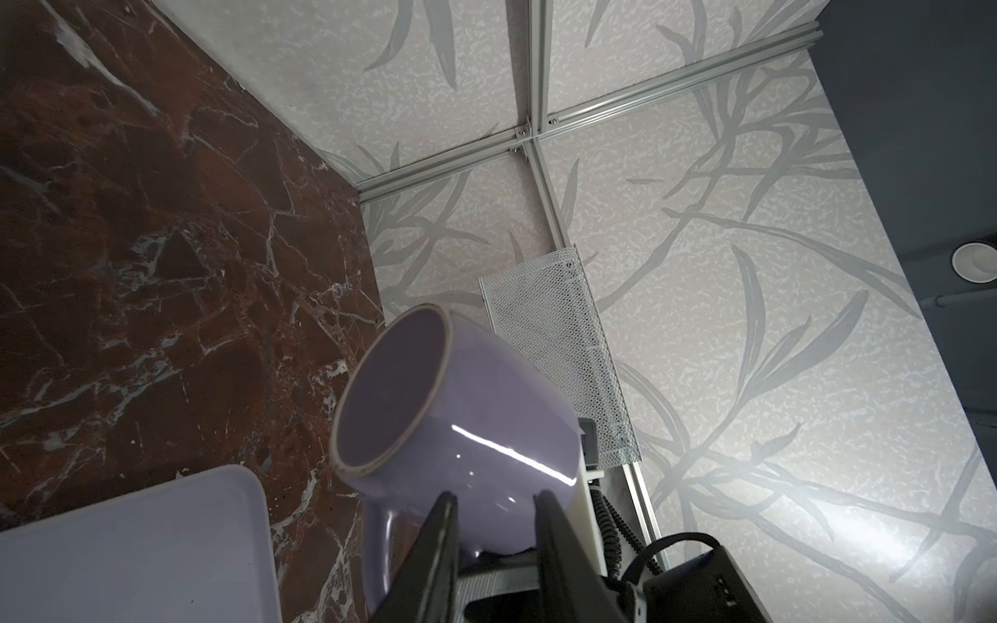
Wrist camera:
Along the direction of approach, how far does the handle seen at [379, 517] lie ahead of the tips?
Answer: 21 millimeters
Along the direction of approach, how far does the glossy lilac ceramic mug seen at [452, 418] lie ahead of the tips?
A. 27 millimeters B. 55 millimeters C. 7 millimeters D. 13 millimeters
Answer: A
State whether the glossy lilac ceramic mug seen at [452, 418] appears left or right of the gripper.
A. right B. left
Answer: B
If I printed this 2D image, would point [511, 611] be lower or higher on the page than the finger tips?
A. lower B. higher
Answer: A
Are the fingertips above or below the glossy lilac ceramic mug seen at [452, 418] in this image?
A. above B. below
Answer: B
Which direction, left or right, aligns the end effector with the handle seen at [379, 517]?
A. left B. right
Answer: A
